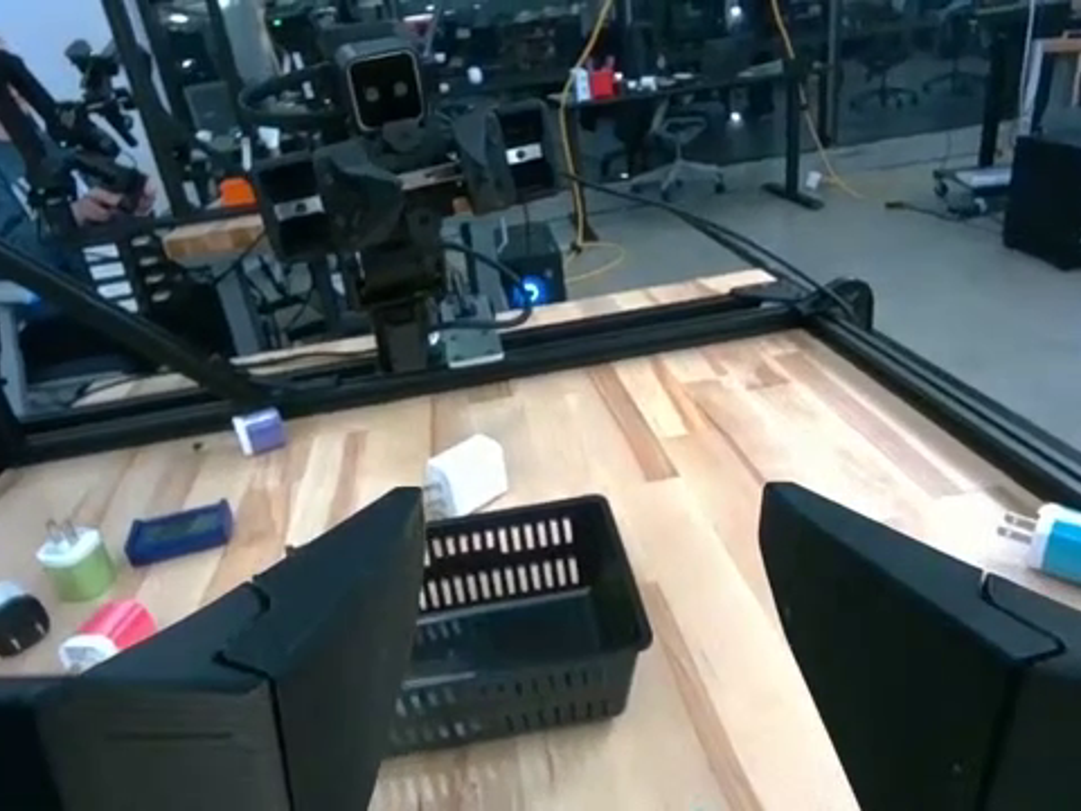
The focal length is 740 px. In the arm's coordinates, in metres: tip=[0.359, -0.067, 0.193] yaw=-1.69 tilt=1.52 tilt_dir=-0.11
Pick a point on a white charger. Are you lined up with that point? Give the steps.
White charger: at (467, 480)
Spot straight below the gripper: below the picture
Gap right in the picture ≈ -0.086 m
Gap up in the picture ≈ 0.320 m
Picture right, in the arm's axes = (cos(yaw), sin(yaw)) = (cos(-1.69), sin(-1.69)) = (-0.119, -0.993)
Picture up, in the arm's axes = (-sin(yaw), cos(yaw)) = (0.993, -0.119)
Move = gap right · picture right + gap up · picture up = -0.086 · (-0.119, -0.993) + 0.320 · (0.993, -0.119) = (0.328, 0.047) m
Goal = tip + move = (0.359, -0.067) + (0.328, 0.047) = (0.687, -0.020) m
Length of the move = √(0.328² + 0.047²) = 0.331 m
Lined up (within 0.02 m)? 0.331 ≥ 0.02, so no
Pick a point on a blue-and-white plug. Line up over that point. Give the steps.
Blue-and-white plug: at (1077, 541)
Spot straight below the gripper: below the picture
Gap right in the picture ≈ 0.223 m
Gap up in the picture ≈ 0.203 m
Picture right, in the arm's axes = (cos(yaw), sin(yaw)) = (cos(-1.69), sin(-1.69)) = (-0.119, -0.993)
Picture up, in the arm's axes = (-sin(yaw), cos(yaw)) = (0.993, -0.119)
Move = gap right · picture right + gap up · picture up = 0.223 · (-0.119, -0.993) + 0.203 · (0.993, -0.119) = (0.175, -0.246) m
Goal = tip + move = (0.359, -0.067) + (0.175, -0.246) = (0.534, -0.313) m
Length of the move = √(0.175² + (-0.246)²) = 0.302 m
Lined up before the move (within 0.02 m)? 0.302 ≥ 0.02, so no
